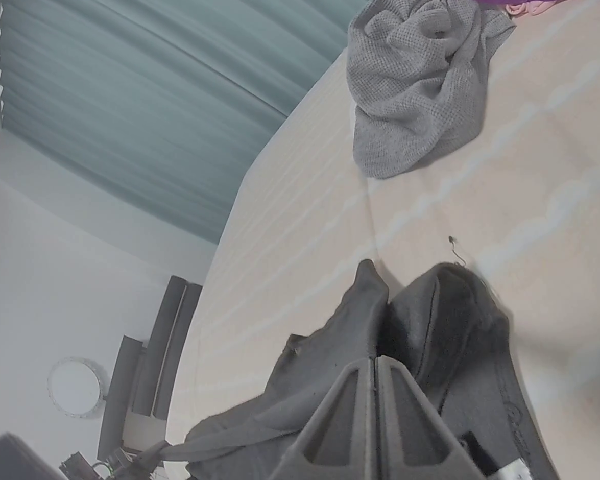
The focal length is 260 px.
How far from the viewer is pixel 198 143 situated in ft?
6.17

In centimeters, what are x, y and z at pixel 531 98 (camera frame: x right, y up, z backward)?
(16.7, 10.8, -13.2)

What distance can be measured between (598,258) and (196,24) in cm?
180.4

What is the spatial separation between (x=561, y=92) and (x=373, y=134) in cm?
18.3

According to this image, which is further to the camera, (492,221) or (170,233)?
(170,233)

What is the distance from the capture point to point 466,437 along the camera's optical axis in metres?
0.10

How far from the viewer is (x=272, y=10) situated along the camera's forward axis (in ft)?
3.60

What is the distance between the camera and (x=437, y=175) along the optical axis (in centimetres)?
19.6

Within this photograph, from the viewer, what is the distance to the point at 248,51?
1292 mm

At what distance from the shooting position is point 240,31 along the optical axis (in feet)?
3.98

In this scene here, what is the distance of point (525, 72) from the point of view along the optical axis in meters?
0.14

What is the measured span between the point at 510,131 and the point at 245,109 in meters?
1.70

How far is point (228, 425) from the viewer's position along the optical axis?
0.33m

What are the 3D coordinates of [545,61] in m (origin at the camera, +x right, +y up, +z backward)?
(0.190, 0.148, -0.126)

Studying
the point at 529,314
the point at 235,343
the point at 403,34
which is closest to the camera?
the point at 529,314

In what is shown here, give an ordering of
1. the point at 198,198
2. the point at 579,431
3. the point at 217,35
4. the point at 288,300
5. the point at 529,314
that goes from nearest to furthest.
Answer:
1. the point at 579,431
2. the point at 529,314
3. the point at 288,300
4. the point at 217,35
5. the point at 198,198

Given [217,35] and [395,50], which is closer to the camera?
[395,50]

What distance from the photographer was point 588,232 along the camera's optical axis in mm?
80

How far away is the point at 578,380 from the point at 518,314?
45mm

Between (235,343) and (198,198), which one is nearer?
(235,343)

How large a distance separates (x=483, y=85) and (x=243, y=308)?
50.3 centimetres

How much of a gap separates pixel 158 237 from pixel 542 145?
2830 millimetres

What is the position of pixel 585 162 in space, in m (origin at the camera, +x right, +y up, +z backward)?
(0.155, 0.043, -0.088)
